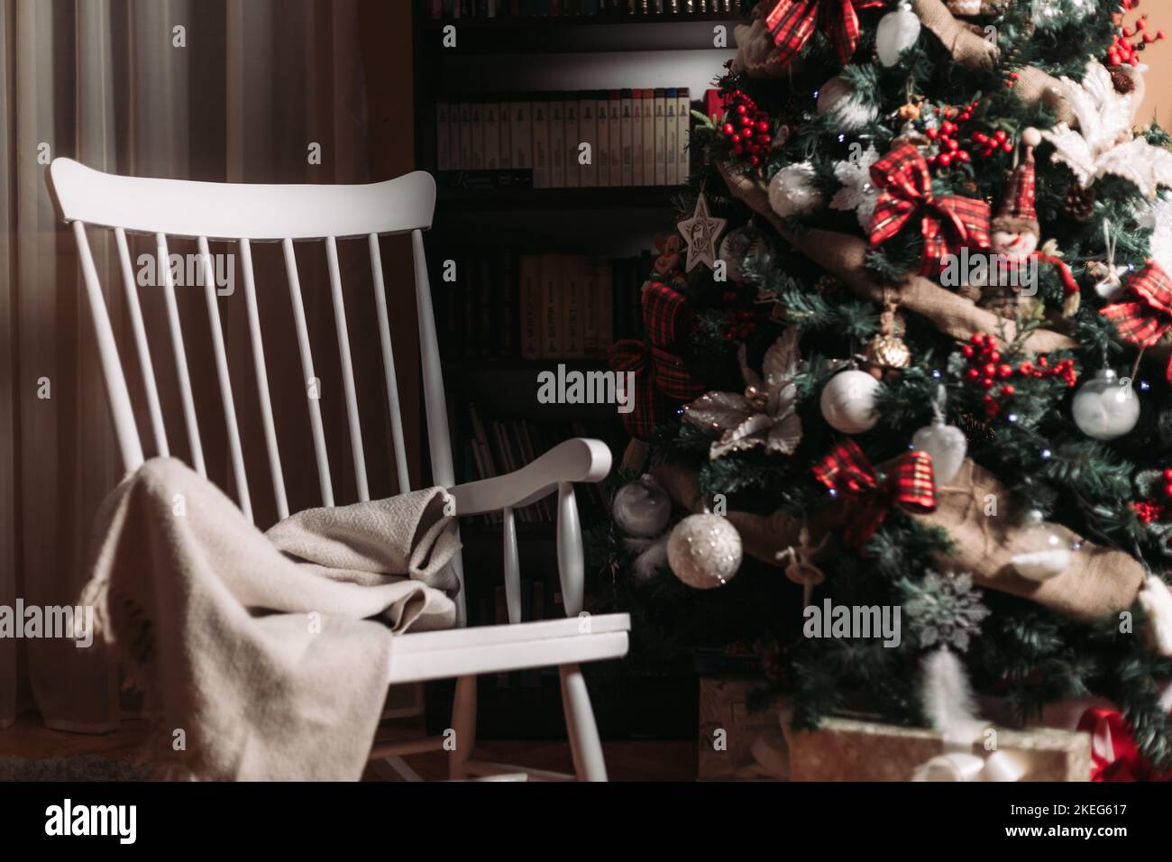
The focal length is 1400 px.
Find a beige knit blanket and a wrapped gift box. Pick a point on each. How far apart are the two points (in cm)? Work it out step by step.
Beige knit blanket: pixel (264, 620), depth ≈ 162.6 cm
Wrapped gift box: pixel (920, 748), depth ≈ 178.0 cm
Difference across the image ≈ 82.0 cm
Depth difference = 178.0 − 162.6 = 15.4 cm
Distance = √(difference across the image² + depth difference²) = √(82.0² + 15.4²) = 83.4 cm
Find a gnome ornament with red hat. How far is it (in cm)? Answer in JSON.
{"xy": [1022, 245], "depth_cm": 186.7}
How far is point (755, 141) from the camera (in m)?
1.986
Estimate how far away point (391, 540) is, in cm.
191.0
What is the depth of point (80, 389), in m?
2.486
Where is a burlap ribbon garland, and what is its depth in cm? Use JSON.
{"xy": [969, 536], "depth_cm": 179.9}
